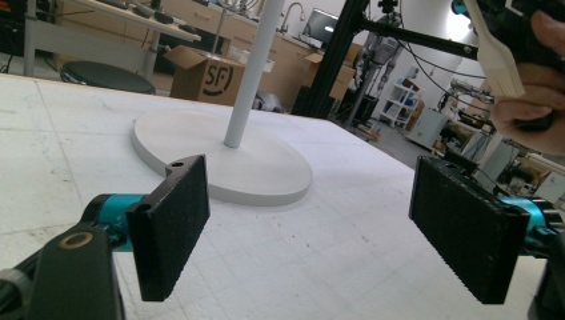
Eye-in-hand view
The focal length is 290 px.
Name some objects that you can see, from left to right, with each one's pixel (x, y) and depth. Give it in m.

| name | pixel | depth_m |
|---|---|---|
| black round stool | [99, 75] | 1.072 |
| brown cardboard box | [200, 76] | 1.704 |
| white round stand | [264, 170] | 0.314 |
| computer monitor | [320, 26] | 3.438 |
| brown cardboard box | [345, 74] | 3.062 |
| white cabinet | [401, 100] | 4.809 |
| white cabinet | [428, 127] | 4.295 |

